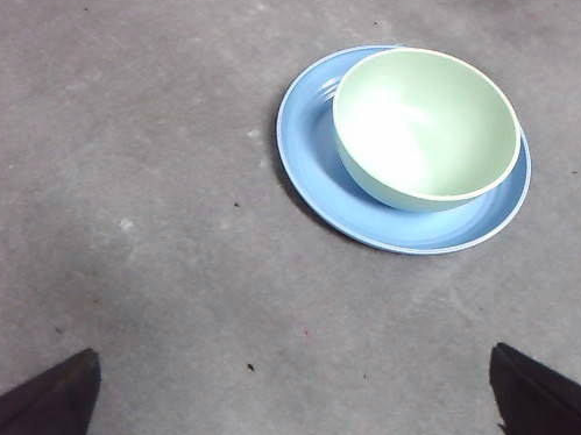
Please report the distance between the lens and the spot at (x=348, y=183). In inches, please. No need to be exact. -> 16 inches from the camera.
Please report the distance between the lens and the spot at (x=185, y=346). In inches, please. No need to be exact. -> 13 inches from the camera.
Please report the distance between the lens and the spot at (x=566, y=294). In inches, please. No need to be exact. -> 15 inches from the camera.
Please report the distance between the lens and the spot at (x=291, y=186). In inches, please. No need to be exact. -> 16 inches from the camera.
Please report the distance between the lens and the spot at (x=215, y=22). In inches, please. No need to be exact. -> 20 inches from the camera.
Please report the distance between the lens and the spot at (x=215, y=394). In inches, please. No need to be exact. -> 13 inches from the camera.
